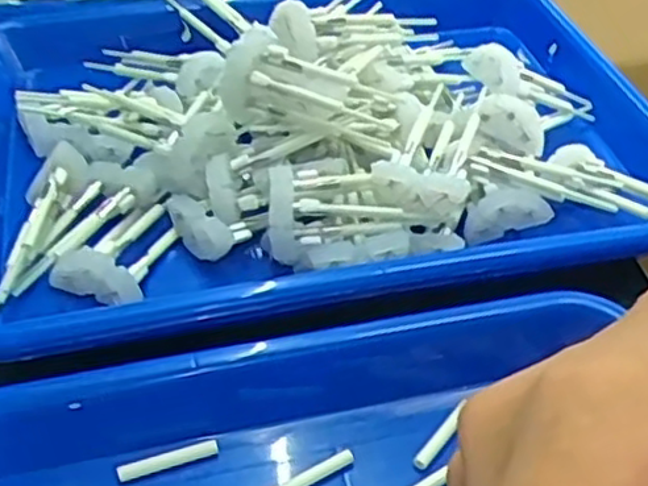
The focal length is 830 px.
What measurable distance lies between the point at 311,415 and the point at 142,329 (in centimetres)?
6.8

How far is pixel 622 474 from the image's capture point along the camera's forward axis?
0.135 metres

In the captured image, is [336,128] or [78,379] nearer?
[78,379]

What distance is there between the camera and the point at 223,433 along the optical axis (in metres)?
0.295

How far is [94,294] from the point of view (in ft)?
1.109

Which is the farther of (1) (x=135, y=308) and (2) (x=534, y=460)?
(1) (x=135, y=308)

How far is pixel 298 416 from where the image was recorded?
30.0 cm

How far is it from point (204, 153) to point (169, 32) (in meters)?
0.136

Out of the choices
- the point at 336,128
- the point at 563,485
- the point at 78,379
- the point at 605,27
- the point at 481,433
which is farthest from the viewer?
the point at 605,27

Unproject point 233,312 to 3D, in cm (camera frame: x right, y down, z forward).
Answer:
(-3.4, 2.6, 31.5)

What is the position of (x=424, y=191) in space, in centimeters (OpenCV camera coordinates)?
(4.0, -2.0, 33.0)

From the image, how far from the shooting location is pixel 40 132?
39.6 centimetres

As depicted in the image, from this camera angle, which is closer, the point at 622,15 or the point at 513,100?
the point at 513,100

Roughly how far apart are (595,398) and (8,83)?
389 mm

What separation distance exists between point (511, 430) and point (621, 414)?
0.020m

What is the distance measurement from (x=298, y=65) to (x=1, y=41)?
0.616 ft

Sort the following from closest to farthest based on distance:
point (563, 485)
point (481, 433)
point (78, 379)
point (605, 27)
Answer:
point (563, 485) → point (481, 433) → point (78, 379) → point (605, 27)

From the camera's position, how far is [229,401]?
0.965 feet

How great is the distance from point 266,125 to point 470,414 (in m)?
0.221

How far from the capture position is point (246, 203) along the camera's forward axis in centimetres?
35.6

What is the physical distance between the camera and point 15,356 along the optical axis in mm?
296

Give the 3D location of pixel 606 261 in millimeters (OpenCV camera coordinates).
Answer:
(118, 8, 340)

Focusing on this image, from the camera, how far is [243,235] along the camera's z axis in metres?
0.352
